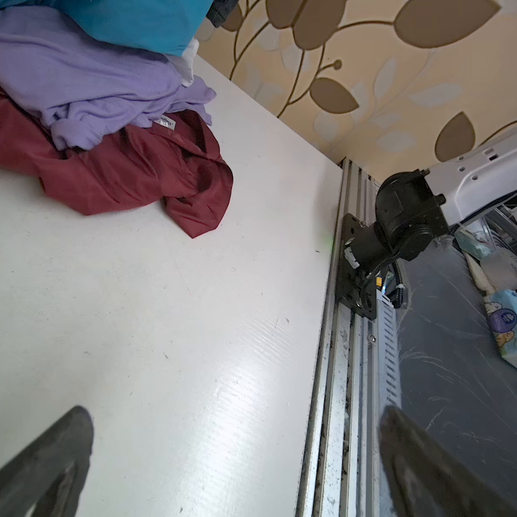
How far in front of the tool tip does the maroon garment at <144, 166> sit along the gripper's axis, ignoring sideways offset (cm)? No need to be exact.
28cm
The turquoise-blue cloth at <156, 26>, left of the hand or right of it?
Left
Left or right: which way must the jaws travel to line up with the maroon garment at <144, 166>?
Left
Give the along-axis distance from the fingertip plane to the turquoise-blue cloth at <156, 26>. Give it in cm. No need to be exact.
29cm
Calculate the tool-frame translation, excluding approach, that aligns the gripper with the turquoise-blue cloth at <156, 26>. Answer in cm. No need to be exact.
Left by 8cm, then up by 15cm
